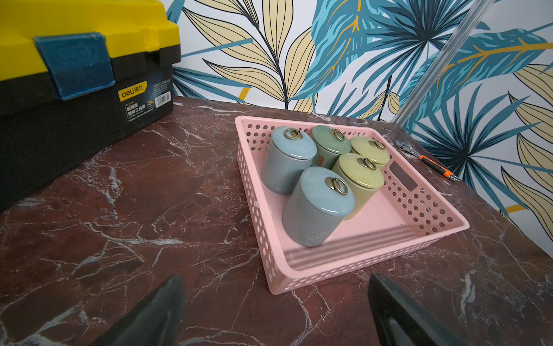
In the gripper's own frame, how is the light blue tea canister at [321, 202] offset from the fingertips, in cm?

5.7 centimeters to the right, 5.3 centimeters down, 13.7 centimeters forward

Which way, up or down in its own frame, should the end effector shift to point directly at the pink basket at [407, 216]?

Down

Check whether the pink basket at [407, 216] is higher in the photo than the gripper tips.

Yes

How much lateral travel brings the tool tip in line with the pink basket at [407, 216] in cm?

26.4 centimeters to the right

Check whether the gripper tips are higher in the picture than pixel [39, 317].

Yes

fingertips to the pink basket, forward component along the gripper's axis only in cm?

Around 24.5 centimeters

